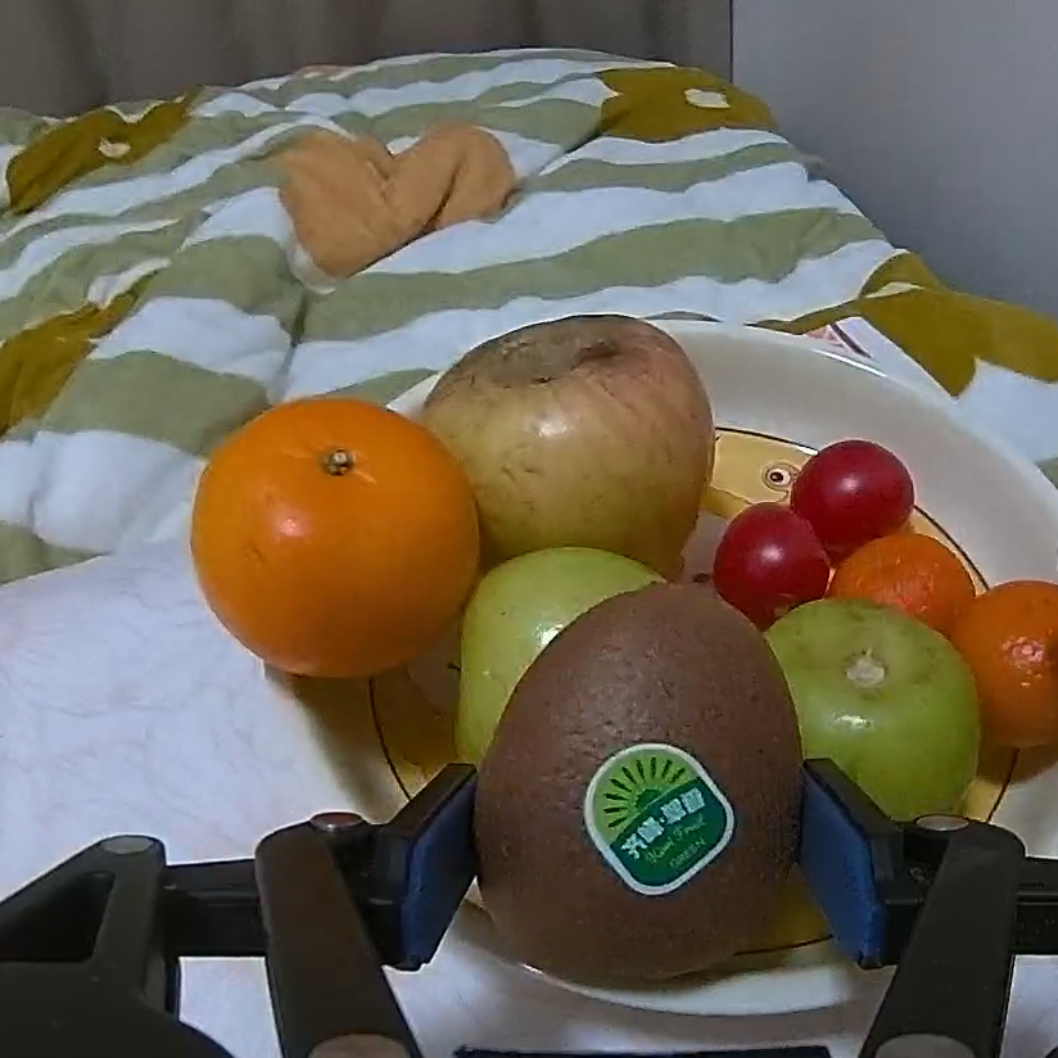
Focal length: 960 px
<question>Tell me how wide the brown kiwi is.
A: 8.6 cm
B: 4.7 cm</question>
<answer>B</answer>
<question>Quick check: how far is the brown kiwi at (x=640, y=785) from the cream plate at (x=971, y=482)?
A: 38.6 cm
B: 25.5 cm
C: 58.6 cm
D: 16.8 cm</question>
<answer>D</answer>
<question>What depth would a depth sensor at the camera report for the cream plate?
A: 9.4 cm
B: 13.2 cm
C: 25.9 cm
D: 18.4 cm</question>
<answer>C</answer>
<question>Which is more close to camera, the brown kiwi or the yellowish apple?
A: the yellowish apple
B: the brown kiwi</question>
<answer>B</answer>
